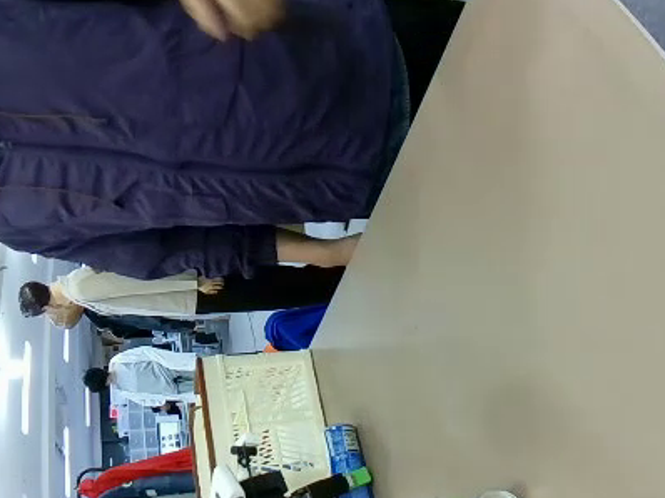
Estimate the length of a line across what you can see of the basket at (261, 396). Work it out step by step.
Real span ≈ 20.3 cm
Edge pixels: (205, 426), (323, 418)
Span in pixels = √((323 - 205)² + (426 - 418)²) = 118 px
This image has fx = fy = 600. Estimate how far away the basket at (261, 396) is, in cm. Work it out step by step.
Depth = focal length × real span / span in pixels = 600 × 20.3 / 118 = 103.2 cm
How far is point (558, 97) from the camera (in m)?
0.391
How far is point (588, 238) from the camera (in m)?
0.383
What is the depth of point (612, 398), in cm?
36.9
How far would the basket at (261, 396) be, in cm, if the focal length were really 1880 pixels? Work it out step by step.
Depth = focal length × real span / span in pixels = 1880 × 20.3 / 118 = 323.4 cm
